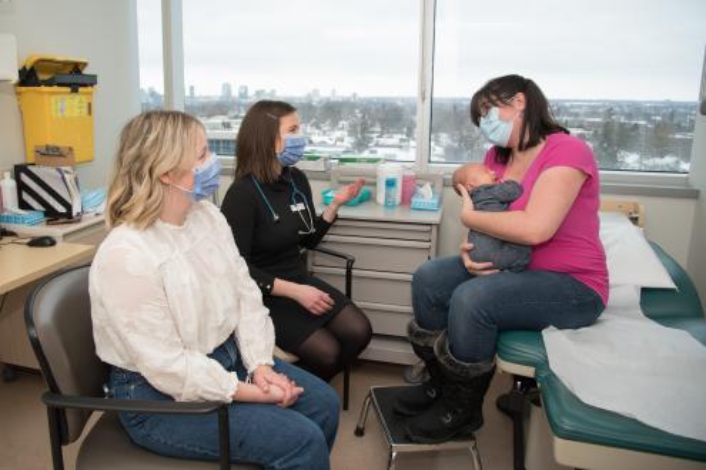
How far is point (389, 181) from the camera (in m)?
2.730
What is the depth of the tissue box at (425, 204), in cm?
262.5
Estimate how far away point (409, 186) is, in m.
2.809
